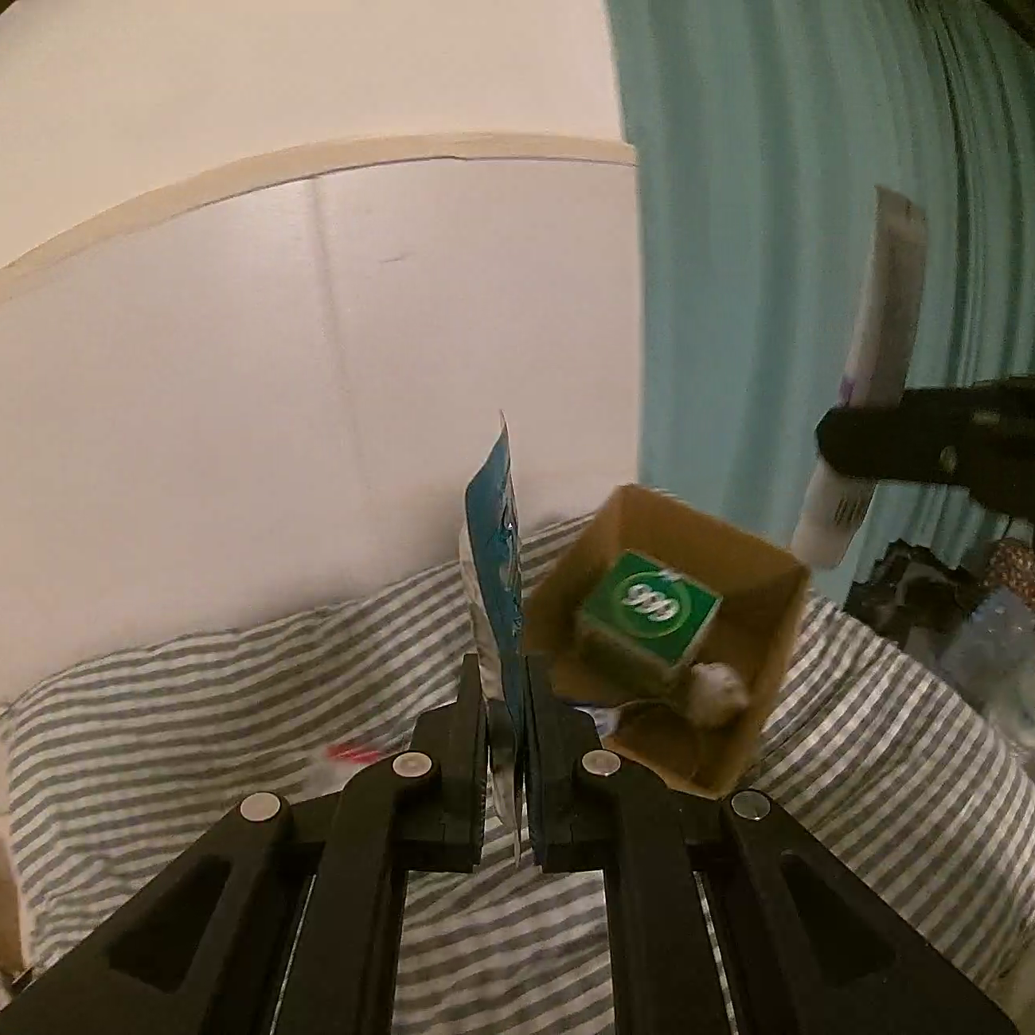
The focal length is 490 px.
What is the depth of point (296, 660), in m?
0.42
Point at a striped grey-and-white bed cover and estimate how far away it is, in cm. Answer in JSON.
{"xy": [130, 749], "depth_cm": 32.3}
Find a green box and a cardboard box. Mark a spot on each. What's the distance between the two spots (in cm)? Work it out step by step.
Green box: pixel (644, 623), depth ~ 34.8 cm
Cardboard box: pixel (759, 579), depth ~ 37.6 cm
Difference in the image plane ~ 11.8 cm
Depth difference = 37.6 - 34.8 = 2.8 cm
Distance = sqrt(difference in the image plane**2 + depth difference**2) = sqrt(11.8**2 + 2.8**2) = 12.1 cm
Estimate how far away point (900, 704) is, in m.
0.31
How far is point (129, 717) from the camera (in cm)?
33.9
